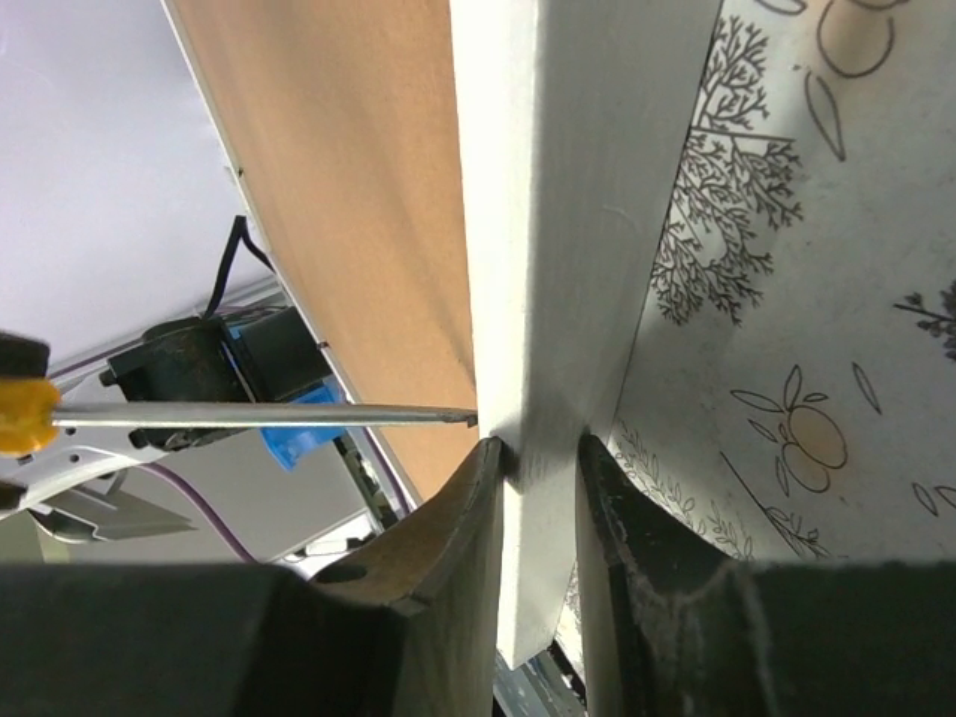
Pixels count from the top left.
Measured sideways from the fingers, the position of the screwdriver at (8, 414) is 9.7 cm to the left.
